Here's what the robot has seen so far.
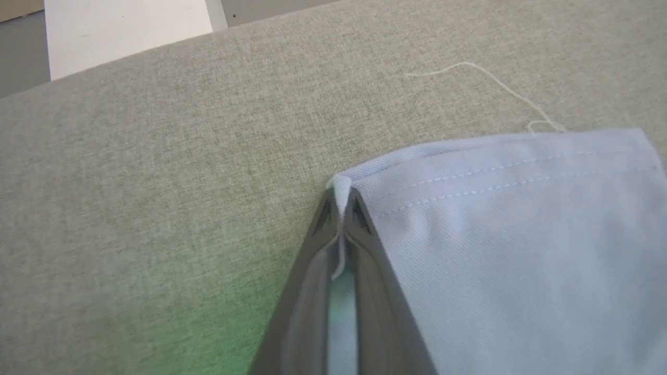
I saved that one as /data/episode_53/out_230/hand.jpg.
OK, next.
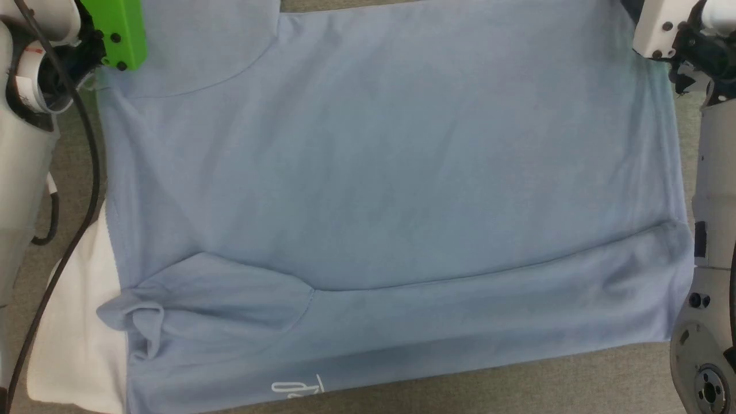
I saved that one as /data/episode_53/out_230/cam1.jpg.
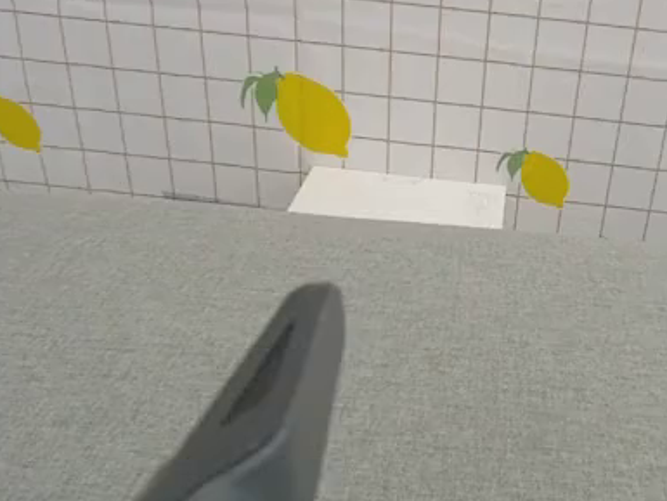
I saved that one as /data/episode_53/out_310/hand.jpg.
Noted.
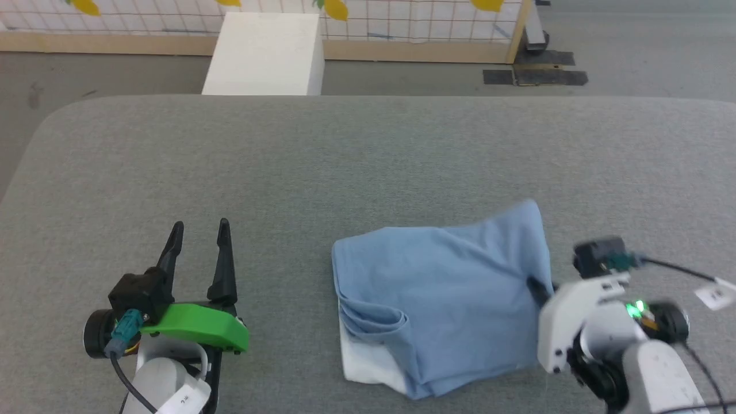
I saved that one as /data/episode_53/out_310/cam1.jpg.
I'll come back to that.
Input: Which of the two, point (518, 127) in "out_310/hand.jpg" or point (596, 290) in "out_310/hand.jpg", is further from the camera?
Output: Point (518, 127) in "out_310/hand.jpg" is the farther one.
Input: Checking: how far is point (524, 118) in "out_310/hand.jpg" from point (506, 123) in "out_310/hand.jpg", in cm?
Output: Best guess: 2.0 centimetres.
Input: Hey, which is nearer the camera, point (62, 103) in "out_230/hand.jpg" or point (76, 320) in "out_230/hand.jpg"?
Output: It's point (76, 320) in "out_230/hand.jpg".
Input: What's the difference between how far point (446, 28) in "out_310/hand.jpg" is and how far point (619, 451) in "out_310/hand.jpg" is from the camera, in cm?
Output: Close to 58.2 centimetres.
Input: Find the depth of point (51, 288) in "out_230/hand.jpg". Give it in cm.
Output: That's 8.3 centimetres.
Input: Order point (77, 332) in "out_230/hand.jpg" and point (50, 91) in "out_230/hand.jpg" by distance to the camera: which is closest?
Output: Point (77, 332) in "out_230/hand.jpg" is closest.
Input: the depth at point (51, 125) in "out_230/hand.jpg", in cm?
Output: That's 9.7 centimetres.
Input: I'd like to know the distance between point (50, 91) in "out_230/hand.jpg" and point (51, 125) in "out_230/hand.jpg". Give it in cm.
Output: They're about 2.0 centimetres apart.
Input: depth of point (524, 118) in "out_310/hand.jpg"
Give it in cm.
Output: That's 87.7 centimetres.
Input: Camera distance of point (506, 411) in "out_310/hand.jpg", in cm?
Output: 28.4 centimetres.
